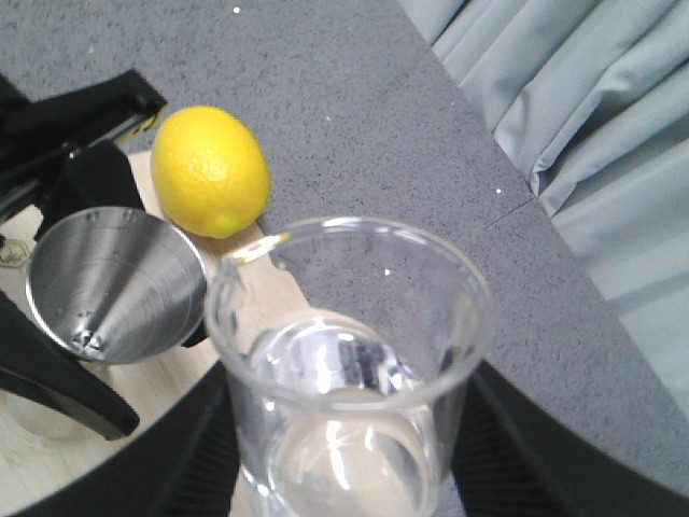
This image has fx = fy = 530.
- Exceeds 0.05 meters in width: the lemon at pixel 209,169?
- Yes
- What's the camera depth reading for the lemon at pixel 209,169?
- 0.281 meters
